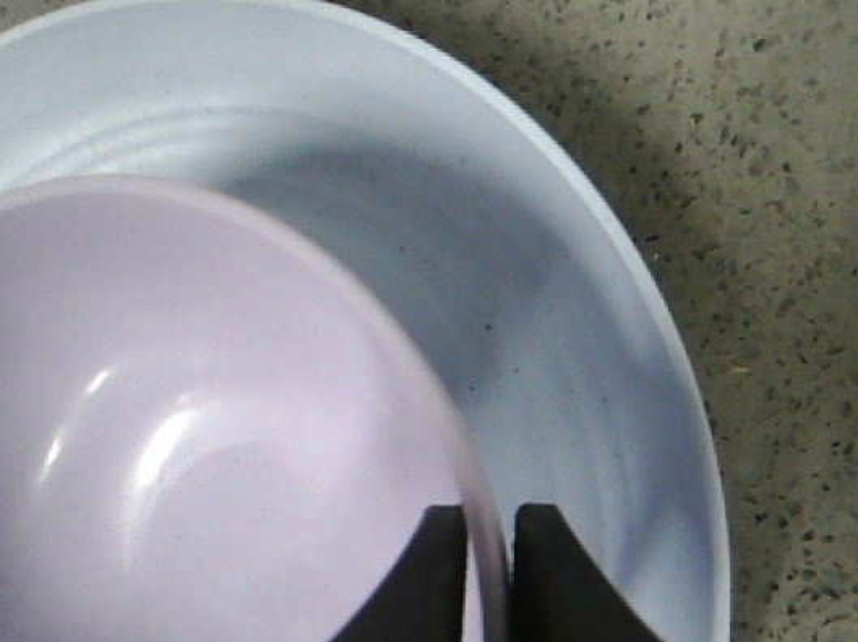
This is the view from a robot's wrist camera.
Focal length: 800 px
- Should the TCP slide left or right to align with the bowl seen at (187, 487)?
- Left
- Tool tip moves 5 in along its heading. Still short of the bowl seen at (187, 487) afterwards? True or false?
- False
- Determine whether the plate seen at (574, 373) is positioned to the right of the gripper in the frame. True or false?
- True
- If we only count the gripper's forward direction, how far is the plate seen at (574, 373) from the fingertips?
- Around 1.4 in
